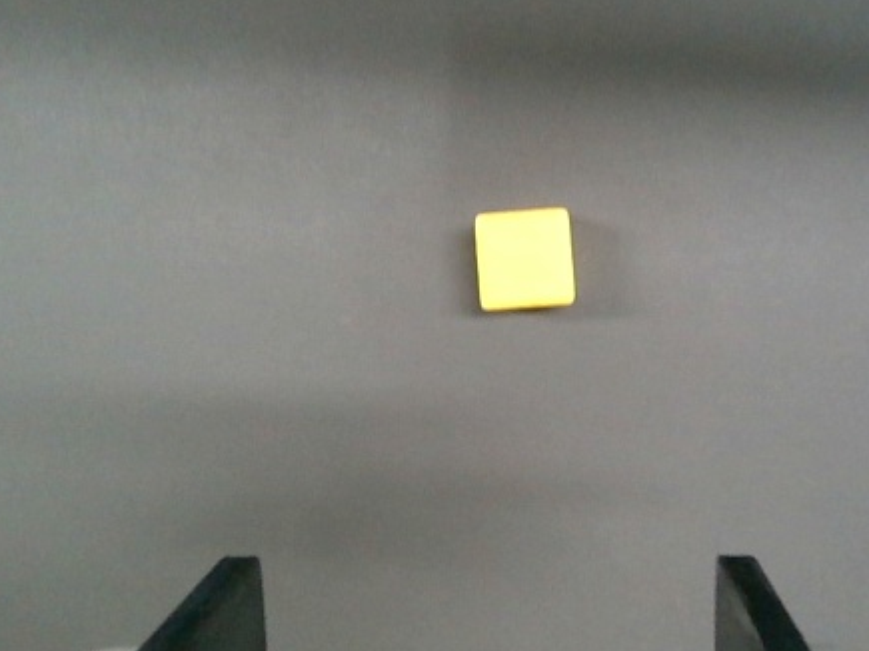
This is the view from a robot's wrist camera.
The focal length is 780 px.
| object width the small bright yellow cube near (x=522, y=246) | 0.049 metres |
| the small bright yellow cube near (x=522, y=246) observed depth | 0.404 metres |
